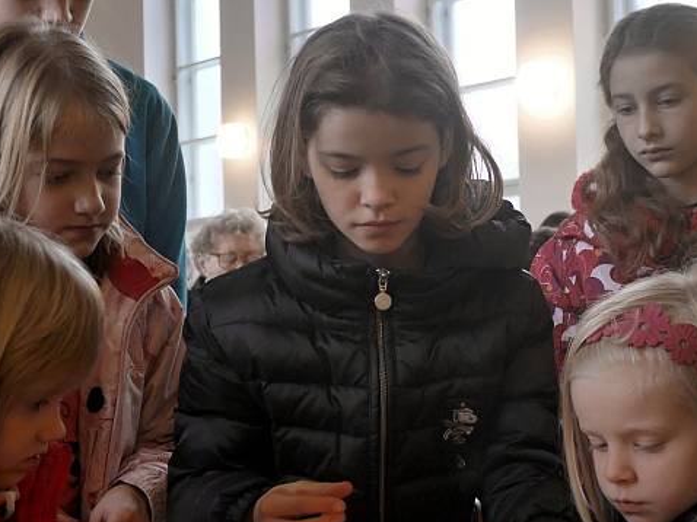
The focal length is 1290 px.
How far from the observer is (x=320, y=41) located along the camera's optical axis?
6.12ft

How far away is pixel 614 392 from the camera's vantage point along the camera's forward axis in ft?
5.56

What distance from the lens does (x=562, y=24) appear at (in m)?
9.66

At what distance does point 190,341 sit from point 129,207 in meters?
0.58

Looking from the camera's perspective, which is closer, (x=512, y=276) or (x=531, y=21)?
(x=512, y=276)

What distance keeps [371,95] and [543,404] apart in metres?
0.52

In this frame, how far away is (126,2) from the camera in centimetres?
1421

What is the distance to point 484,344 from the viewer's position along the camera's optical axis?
6.17 feet

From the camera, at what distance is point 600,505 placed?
176 centimetres

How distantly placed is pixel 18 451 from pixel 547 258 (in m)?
1.43

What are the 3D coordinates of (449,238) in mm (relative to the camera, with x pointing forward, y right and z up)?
(1916, 150, 33)

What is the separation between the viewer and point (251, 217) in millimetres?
6175

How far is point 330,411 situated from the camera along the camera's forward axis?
6.00ft

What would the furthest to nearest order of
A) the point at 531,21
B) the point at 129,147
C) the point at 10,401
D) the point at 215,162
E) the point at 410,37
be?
the point at 215,162 > the point at 531,21 > the point at 129,147 > the point at 410,37 > the point at 10,401

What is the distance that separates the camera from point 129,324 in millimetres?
1963

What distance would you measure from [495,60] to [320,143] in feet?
30.9

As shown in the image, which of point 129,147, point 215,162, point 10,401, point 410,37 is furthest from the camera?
point 215,162

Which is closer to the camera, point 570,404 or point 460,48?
point 570,404

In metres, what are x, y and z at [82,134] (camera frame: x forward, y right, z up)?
(1.94, -0.40, 0.19)

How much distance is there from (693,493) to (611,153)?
3.90 ft

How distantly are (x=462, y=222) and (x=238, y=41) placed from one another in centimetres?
1118

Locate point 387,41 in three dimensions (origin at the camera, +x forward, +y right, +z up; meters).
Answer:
(1.83, 0.05, 0.31)

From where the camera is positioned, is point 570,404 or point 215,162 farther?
point 215,162
